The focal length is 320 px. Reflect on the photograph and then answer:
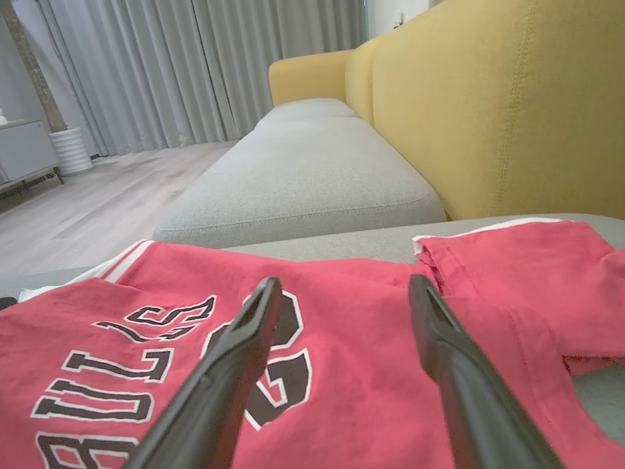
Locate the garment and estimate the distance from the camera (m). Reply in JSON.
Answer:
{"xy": [379, 365], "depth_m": 0.166}

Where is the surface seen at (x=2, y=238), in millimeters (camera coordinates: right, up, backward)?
(-1581, -20, -1716)

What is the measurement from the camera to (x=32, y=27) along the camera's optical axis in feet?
9.831

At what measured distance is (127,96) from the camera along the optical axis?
3.377 metres

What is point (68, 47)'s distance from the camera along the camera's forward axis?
3203mm

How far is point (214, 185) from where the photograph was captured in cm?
69.1

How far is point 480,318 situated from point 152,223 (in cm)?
165.8

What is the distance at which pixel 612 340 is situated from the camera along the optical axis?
14.4cm

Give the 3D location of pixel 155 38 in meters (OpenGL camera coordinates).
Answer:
(-1.441, 1.804, -3.177)

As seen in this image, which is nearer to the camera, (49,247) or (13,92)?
(49,247)

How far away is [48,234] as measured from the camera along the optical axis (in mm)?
1653

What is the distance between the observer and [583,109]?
41.1cm

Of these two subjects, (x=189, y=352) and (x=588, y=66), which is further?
(x=588, y=66)

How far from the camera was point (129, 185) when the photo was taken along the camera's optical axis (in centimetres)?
231.7

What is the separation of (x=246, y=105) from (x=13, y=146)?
1888 mm

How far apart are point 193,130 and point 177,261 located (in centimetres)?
355.3

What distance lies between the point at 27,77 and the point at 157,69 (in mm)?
1021

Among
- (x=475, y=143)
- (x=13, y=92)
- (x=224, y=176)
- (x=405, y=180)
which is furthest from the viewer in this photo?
(x=13, y=92)
